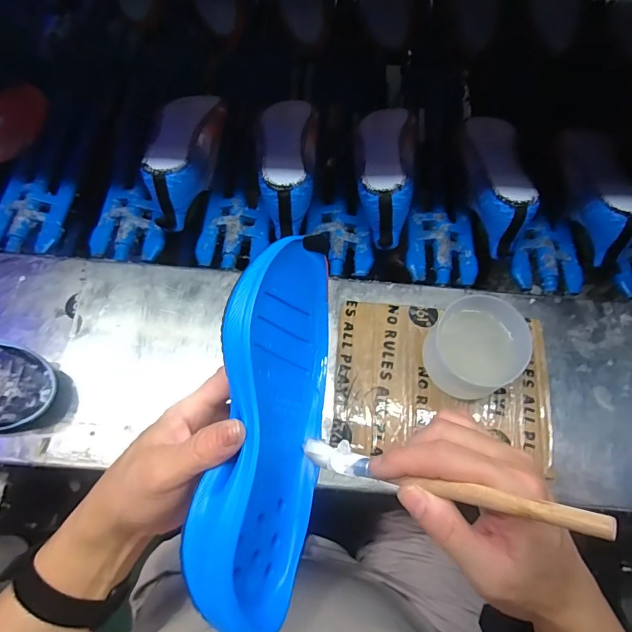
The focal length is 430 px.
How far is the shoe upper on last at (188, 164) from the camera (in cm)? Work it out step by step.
Edge pixels: (214, 95), (162, 229)
Actual span across the view ≈ 19.4 cm
Span in the image = sqrt((214 - 162)^2 + (229 - 95)^2) = 144 px
Distance = focal length * actual span / span in the image = 430 * 19.4 / 144 = 57.9 cm
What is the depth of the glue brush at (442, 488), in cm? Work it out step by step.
Edge pixels: (304, 447), (616, 535)
Actual span across the view ≈ 18.7 cm
Span in the image = sqrt((616 - 304)^2 + (535 - 447)^2) = 324 px
Distance = focal length * actual span / span in the image = 430 * 18.7 / 324 = 24.8 cm
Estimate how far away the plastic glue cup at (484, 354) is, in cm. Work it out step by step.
Edge pixels: (422, 347), (532, 347)
Actual span across the view ≈ 11.5 cm
Span in the image = 532 - 422 = 110 px
Distance = focal length * actual span / span in the image = 430 * 11.5 / 110 = 45.0 cm
